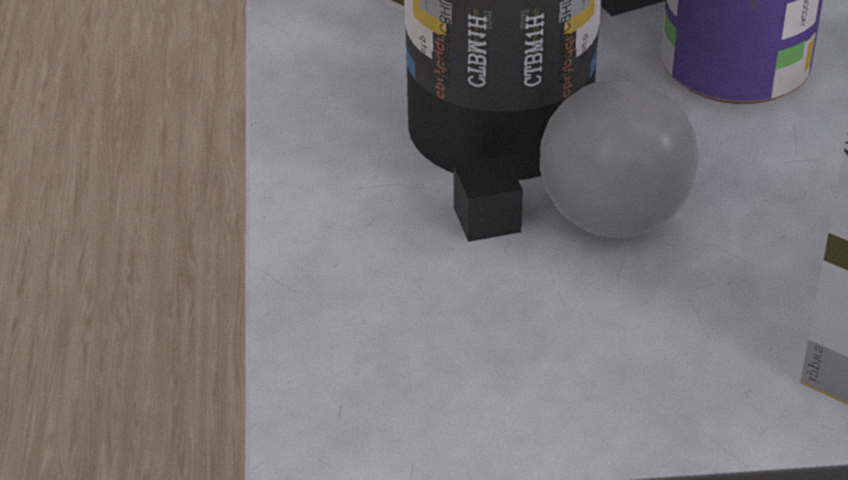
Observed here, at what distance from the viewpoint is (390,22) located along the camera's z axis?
872mm

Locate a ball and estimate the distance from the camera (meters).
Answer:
(619, 158), 0.695 meters

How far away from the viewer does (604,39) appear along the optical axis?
85.8 centimetres

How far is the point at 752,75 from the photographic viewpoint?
79.8cm

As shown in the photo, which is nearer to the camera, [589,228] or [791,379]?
[791,379]

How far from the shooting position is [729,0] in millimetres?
774

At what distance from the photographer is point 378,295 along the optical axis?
2.350ft

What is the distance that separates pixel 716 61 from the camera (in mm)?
798

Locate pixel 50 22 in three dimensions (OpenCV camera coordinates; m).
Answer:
(-0.553, -0.322, 2.497)

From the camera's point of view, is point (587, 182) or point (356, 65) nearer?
point (587, 182)

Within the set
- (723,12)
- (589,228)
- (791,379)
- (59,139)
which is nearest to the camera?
(791,379)

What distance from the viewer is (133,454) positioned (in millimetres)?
1853

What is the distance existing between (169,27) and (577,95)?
1.84m

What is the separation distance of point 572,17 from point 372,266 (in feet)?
0.45

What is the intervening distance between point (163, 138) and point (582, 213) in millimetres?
1629

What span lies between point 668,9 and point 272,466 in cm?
31.3

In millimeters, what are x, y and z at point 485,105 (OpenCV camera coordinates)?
(27, -59, 745)

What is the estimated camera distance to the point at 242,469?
72.22 inches
